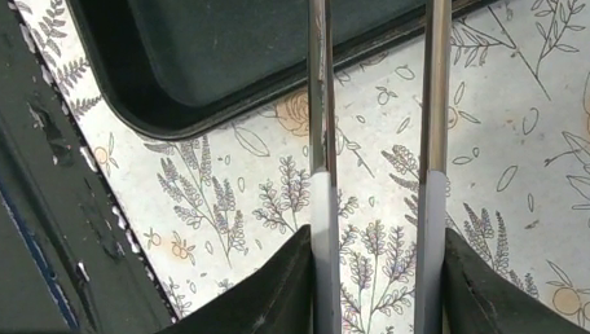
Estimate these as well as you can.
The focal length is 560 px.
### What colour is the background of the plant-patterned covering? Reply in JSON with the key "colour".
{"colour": "white"}

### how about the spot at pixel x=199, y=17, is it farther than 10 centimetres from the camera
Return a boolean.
true

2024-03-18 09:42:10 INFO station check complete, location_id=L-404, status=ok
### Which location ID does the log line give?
L-404

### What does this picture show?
A gripper with two metal fingers is held over a white cloth or sheet printed with plants, with part of a dark tray on it.

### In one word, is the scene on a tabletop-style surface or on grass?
Tabletop

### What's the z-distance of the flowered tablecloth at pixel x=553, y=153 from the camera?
approx. 21.0 centimetres

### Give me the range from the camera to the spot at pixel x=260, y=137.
approx. 26.4 centimetres

